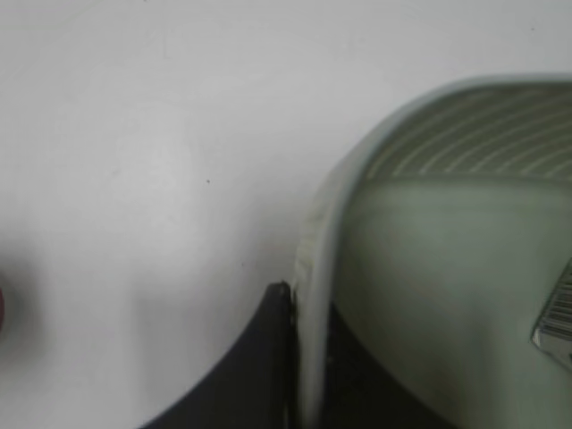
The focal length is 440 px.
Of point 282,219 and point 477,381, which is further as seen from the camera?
point 282,219

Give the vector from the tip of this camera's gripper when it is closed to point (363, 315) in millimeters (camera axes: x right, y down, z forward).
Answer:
(27, 12, 52)

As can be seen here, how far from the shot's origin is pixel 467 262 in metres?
0.182

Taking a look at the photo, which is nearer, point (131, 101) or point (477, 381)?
point (477, 381)

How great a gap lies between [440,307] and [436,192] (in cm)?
4.7

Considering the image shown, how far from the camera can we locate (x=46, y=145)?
20.8cm

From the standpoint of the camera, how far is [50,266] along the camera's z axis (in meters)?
0.206

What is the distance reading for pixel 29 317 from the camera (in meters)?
0.205

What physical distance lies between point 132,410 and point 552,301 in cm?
19.3

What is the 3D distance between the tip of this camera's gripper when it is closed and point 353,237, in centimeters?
6.4

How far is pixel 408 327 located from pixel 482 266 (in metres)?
0.041

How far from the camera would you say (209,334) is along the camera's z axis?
211mm

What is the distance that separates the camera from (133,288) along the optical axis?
0.684ft

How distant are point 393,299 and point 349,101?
98mm

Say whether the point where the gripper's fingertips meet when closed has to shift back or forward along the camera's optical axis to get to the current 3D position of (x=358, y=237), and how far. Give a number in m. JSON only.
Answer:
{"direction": "forward", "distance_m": 0.056}

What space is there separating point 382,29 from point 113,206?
156 millimetres

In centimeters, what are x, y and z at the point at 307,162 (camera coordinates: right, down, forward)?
(0.9, -2.0, 21.3)

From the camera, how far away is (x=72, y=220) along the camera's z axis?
0.682ft

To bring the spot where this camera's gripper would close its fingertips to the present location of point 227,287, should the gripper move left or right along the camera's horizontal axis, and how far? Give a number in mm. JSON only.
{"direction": "left", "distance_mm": 32}

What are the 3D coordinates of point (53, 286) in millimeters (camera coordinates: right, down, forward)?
(-110, 39, 206)

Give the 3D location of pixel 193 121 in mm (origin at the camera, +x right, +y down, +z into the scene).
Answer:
(-46, -39, 212)

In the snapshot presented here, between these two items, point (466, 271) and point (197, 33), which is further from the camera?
point (197, 33)

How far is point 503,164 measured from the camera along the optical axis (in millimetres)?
190

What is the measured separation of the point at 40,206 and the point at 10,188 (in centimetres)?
1.6

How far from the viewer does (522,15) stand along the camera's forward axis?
0.725 feet
